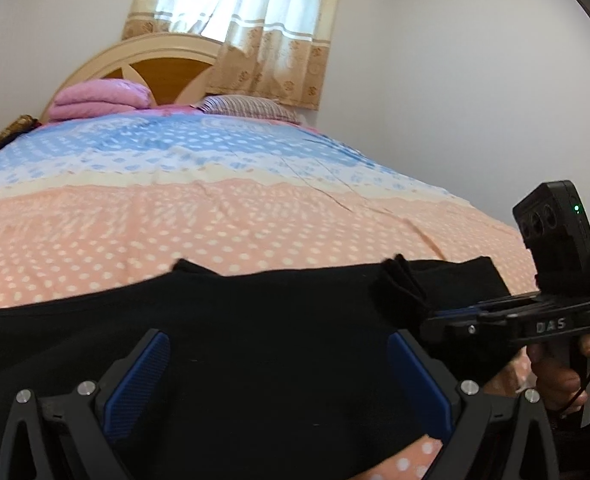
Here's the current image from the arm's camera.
> please estimate depth for the bed at pixel (208, 221)
Report lengths in millimeters. Format: JSON
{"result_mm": 288}
> How far is the arched wooden headboard at pixel (143, 64) from where the picture was taken (millimeters)? Format: JSON
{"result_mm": 1194}
> How far back from the lens is the polka-dot cover at pixel (113, 230) (millimeters)? Format: JSON
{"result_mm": 239}
> Which is further into the scene, point (107, 269) or point (193, 215)? Format: JSON
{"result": "point (193, 215)"}
